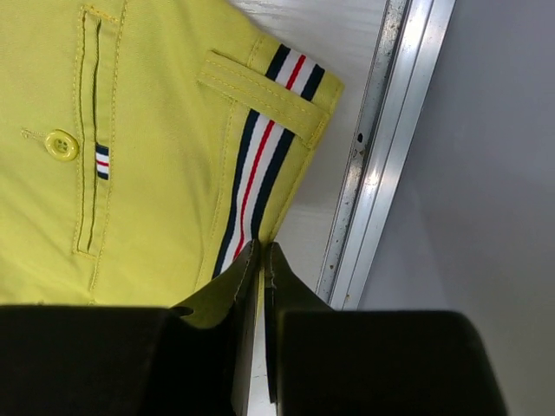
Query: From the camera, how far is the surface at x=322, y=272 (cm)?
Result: 19.8
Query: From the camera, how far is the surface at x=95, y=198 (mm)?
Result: 179
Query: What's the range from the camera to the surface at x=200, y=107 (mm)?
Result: 152
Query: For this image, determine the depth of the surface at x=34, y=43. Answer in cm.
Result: 14.4
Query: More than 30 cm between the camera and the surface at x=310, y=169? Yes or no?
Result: no
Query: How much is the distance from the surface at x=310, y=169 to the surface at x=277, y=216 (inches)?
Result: 1.3
